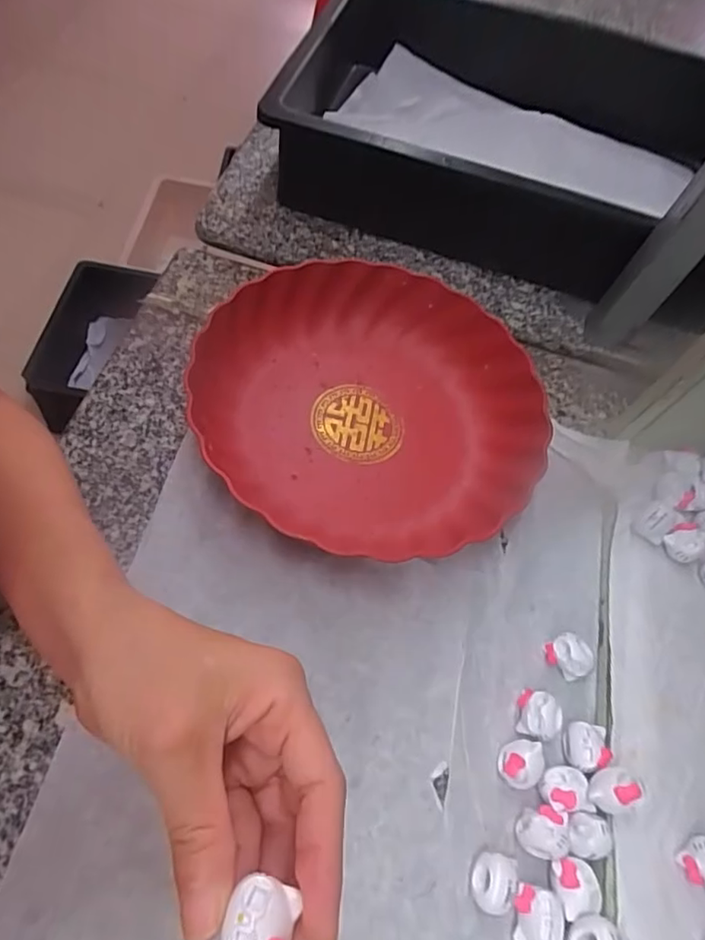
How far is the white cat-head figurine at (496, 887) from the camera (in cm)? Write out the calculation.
Endpoints: (493, 851), (493, 916)
Physical size ≈ 3.2 cm
Size in the image = 916 - 851 = 65 px
Focal length ≈ 570 px
Depth = focal length * physical size / size in the image = 570 * 3.2 / 65 = 28.1 cm
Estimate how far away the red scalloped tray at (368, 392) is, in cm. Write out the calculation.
Endpoints: (186, 411), (548, 411)
Physical size ≈ 26.4 cm
Size in the image = 548 - 186 = 362 px
Depth = focal length * physical size / size in the image = 570 * 26.4 / 362 = 41.6 cm
